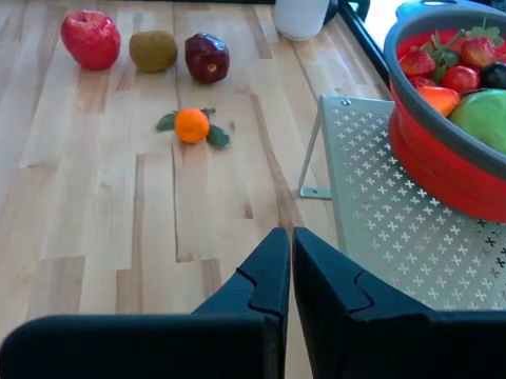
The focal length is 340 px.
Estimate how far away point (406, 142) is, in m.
0.247
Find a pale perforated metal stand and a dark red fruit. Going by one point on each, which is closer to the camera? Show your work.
Pale perforated metal stand: pixel (464, 262), depth ≈ 22.5 cm
Dark red fruit: pixel (207, 53), depth ≈ 48.5 cm
Depths: 22.5 < 48.5
Answer: pale perforated metal stand
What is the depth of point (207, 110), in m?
0.489
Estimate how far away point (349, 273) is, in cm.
7.3
